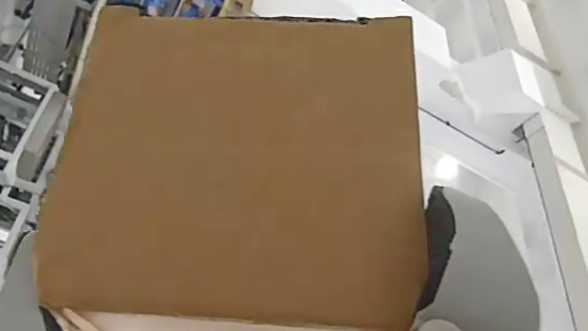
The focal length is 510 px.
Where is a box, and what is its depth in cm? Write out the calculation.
Location: (234, 224)
Edges: (48, 191), (422, 206)
Span in pixels = √((422 − 48)² + (206 − 191)²) = 374 px
Actual span ≈ 7.8 cm
Distance from the camera = focal length × actual span / span in pixels = 510 × 7.8 / 374 = 10.6 cm
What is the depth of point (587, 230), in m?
3.696
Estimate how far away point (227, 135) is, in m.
0.116
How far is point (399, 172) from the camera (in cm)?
10.9
